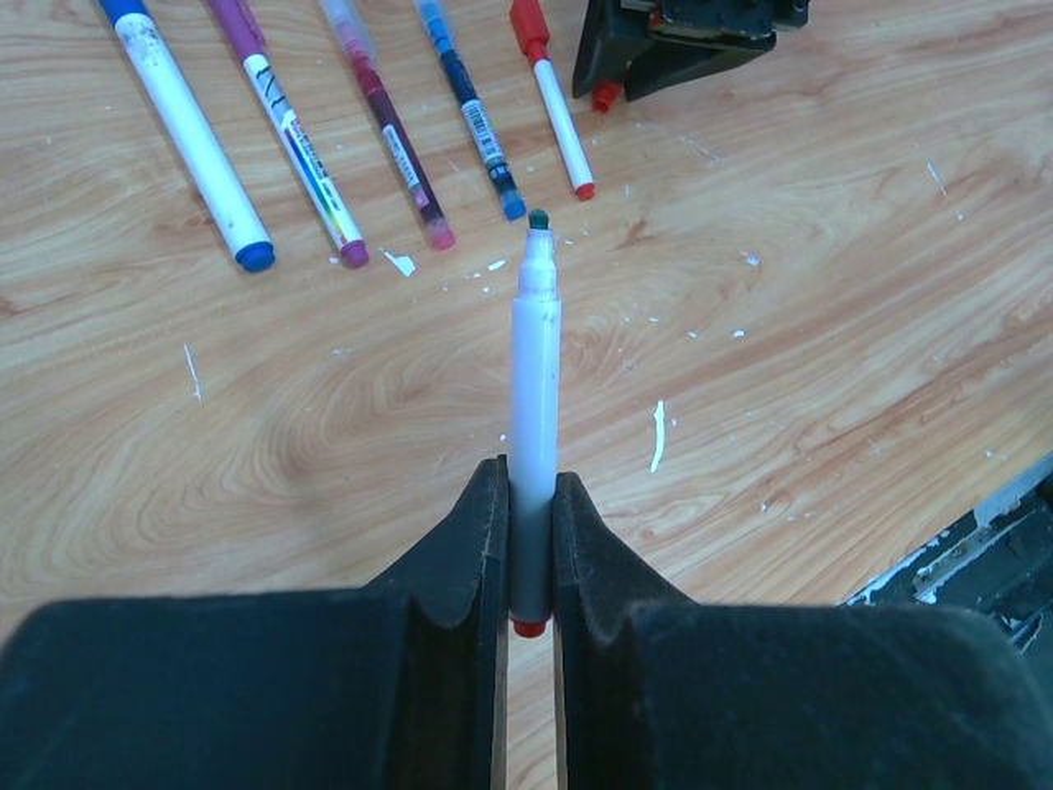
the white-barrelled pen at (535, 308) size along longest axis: 8.0 cm
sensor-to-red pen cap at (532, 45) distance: 31.3 cm
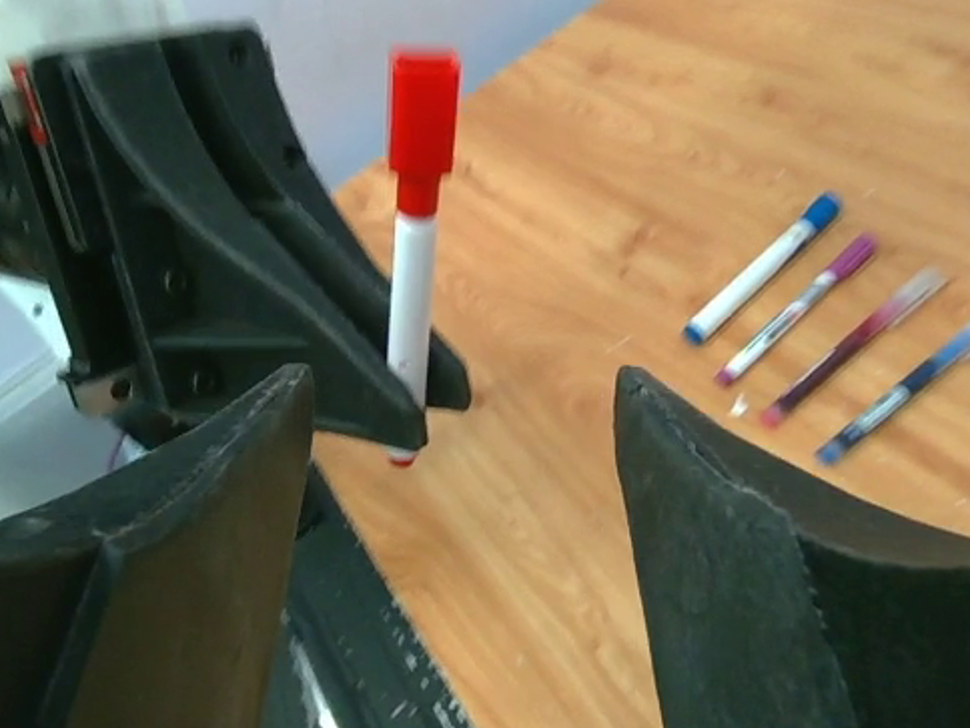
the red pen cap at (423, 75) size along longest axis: 3.4 cm
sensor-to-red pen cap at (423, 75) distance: 14.2 cm
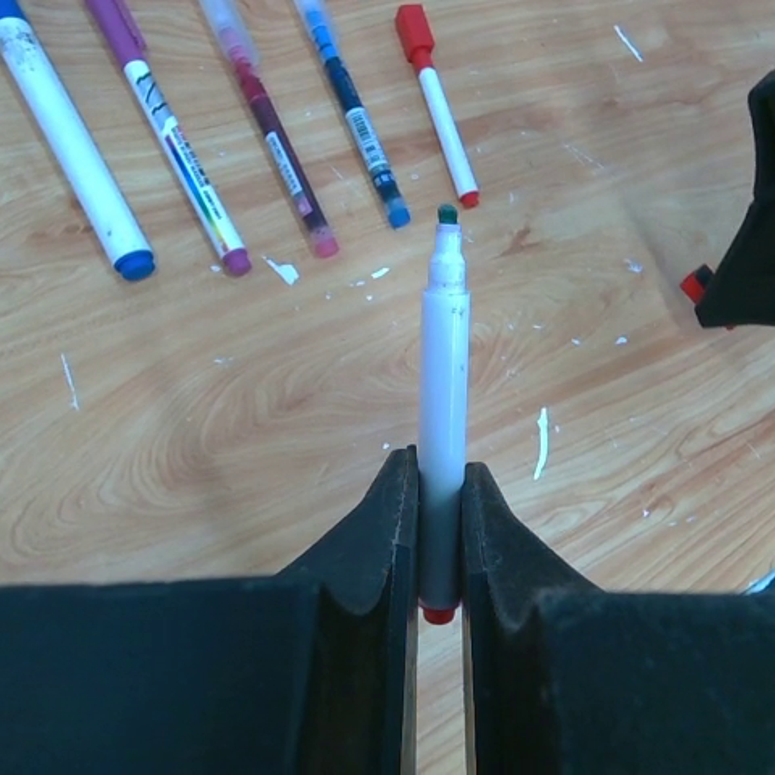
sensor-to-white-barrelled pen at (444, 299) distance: 11.3 cm
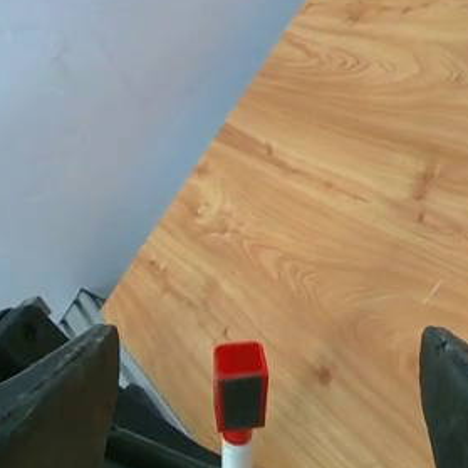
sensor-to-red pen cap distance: 16.6 cm
